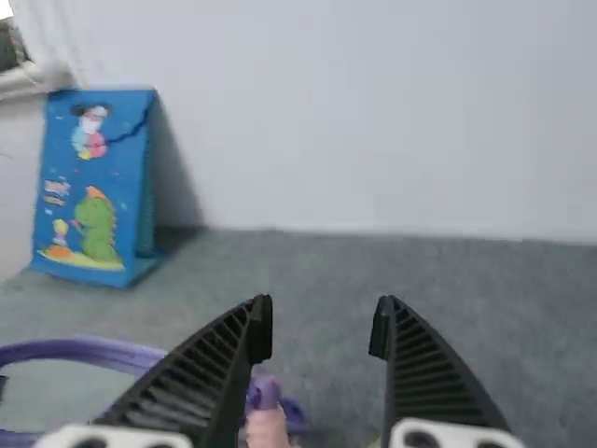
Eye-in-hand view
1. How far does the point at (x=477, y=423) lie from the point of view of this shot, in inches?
About 3.1 in.
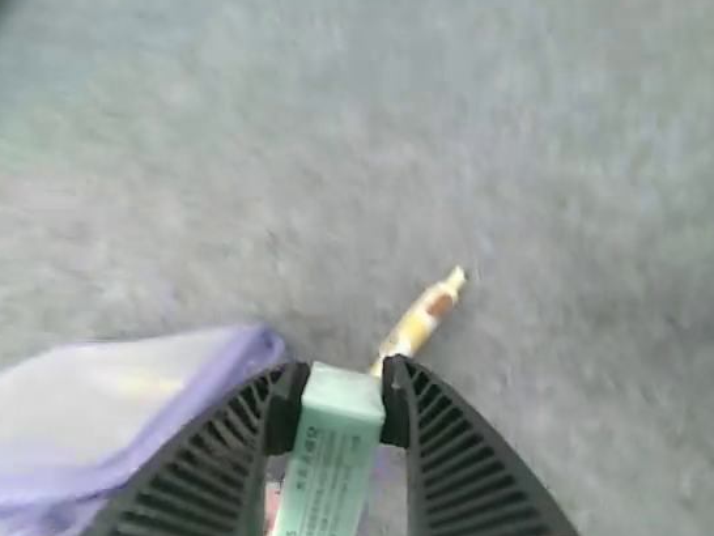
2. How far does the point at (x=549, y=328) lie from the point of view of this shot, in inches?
About 11.2 in.
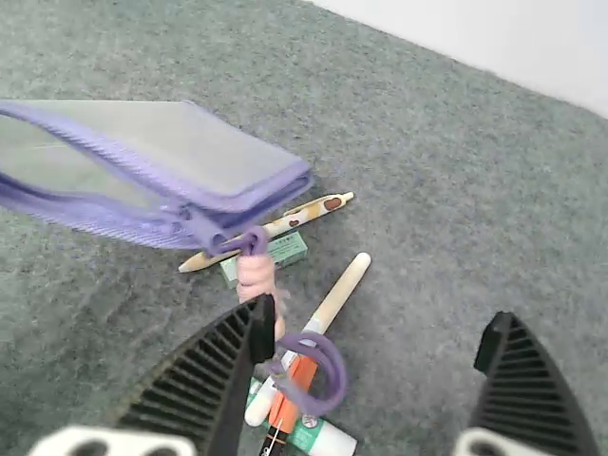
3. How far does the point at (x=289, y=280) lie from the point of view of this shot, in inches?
About 11.9 in.
